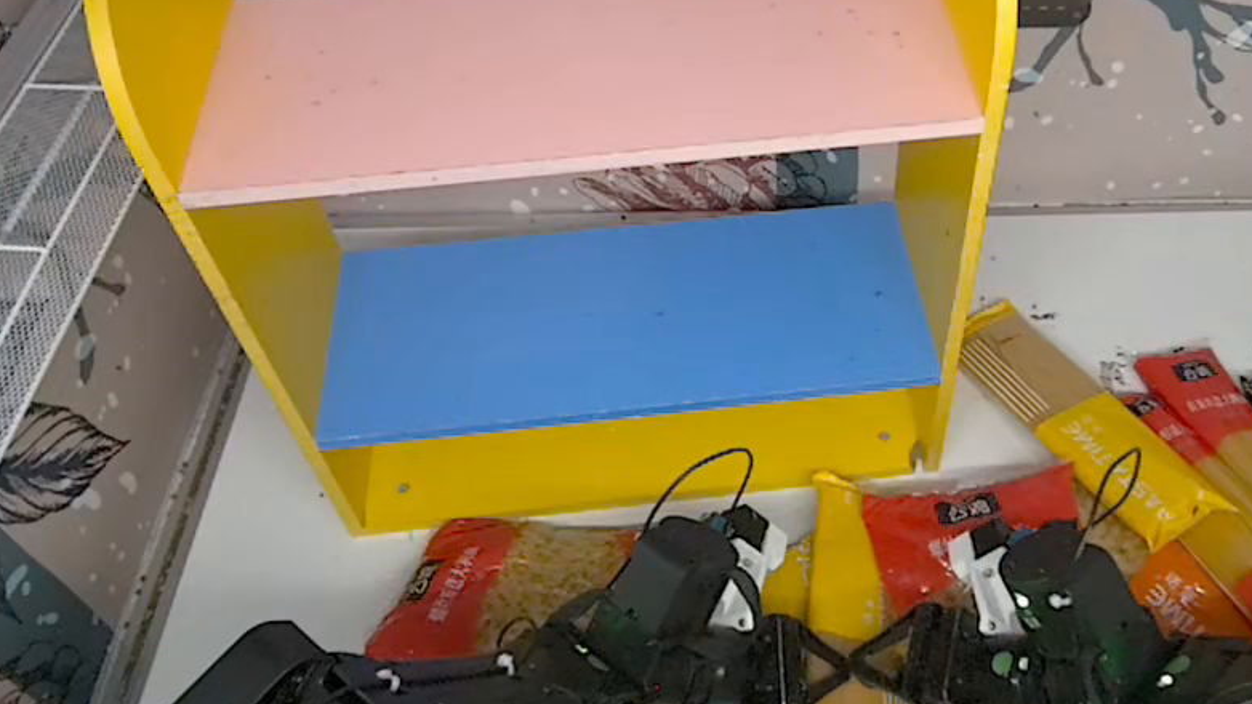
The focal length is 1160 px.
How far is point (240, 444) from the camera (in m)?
1.07
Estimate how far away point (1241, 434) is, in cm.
101.5
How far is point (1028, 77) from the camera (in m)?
1.17
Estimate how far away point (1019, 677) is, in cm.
74.8
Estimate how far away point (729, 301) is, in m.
0.97
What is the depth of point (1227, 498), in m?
0.93
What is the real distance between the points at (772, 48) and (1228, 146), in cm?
65.4
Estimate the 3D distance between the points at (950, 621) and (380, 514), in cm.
50.7
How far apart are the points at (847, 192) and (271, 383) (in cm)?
64.7
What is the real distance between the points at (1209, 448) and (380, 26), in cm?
74.4
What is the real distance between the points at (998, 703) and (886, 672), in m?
0.08
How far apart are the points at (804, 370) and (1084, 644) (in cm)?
31.9
